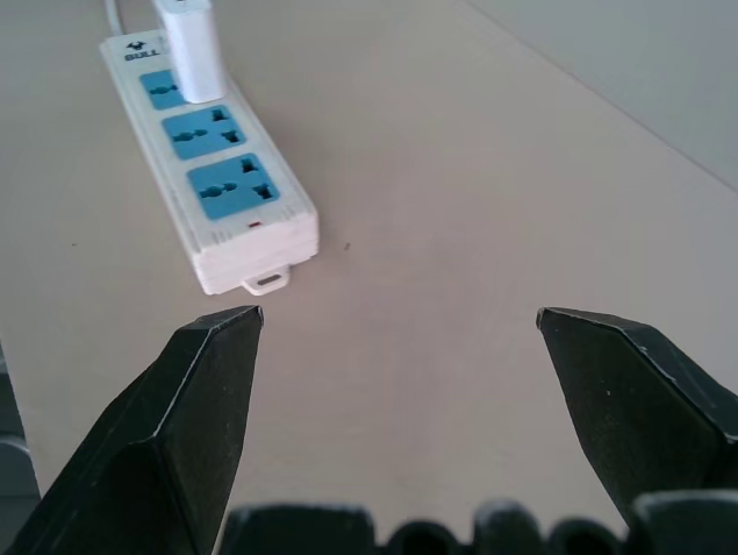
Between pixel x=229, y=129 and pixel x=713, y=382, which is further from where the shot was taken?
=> pixel x=229, y=129
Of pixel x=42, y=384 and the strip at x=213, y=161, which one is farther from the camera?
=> the strip at x=213, y=161
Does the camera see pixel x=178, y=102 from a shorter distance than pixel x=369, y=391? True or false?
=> false
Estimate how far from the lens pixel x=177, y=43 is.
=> 20.9 cm
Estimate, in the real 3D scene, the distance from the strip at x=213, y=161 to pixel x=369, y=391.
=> 12.7 cm
